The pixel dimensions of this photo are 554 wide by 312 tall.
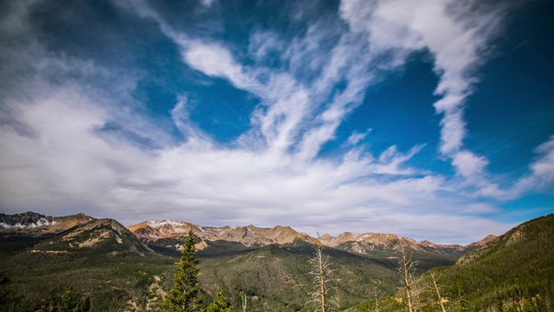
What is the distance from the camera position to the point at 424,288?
65.6ft

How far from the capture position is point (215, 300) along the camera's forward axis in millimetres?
42938

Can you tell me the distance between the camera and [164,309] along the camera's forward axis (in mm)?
31969

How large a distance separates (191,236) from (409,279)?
89.3 feet

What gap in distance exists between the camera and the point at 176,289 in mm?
32250

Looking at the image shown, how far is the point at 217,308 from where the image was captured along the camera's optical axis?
4244 cm

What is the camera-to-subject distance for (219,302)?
142 feet

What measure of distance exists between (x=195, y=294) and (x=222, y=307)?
42.0 feet

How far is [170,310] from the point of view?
105 ft

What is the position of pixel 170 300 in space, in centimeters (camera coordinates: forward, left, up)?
(3195, 1342, -1809)

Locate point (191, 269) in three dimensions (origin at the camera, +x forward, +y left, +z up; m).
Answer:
(33.12, 11.09, -14.70)

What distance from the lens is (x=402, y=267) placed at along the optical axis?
20.1 meters

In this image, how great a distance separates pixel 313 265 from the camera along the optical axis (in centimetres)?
1589

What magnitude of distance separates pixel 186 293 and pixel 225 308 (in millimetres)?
13959

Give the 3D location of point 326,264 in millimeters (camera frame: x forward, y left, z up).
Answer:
(15750, -3079, -6721)
